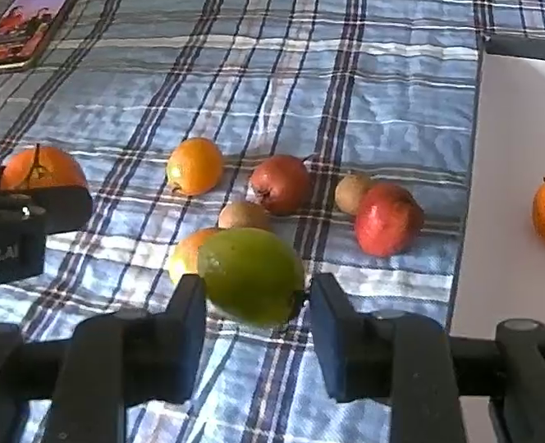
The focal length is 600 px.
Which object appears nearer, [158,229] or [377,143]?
[158,229]

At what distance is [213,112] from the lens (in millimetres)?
408

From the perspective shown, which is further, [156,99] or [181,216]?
[156,99]

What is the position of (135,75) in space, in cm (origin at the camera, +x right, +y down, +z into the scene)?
(-10.5, -11.1, 45.2)

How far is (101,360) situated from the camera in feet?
0.26

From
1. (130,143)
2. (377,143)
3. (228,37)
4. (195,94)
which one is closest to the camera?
(377,143)

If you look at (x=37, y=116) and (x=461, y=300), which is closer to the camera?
(x=461, y=300)

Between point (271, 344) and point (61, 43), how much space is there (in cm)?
37.7

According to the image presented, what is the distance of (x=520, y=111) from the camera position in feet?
1.19

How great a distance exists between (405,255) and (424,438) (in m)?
0.24

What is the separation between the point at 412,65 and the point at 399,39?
38 millimetres

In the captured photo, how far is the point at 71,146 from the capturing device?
400mm

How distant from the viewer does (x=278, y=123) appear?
1.278 ft

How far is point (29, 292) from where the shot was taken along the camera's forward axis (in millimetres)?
309

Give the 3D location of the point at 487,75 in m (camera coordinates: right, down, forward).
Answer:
(0.140, -0.092, 0.370)

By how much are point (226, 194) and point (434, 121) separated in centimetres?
13.9

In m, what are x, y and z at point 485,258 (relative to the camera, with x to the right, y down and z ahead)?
(0.105, 0.020, 0.289)

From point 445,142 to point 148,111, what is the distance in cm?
20.2

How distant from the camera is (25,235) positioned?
0.557 ft

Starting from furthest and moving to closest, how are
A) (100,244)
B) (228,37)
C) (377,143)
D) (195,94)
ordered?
(228,37)
(195,94)
(377,143)
(100,244)

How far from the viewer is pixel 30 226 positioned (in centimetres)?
17.1

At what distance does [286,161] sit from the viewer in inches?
12.84

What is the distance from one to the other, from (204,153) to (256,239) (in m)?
0.20
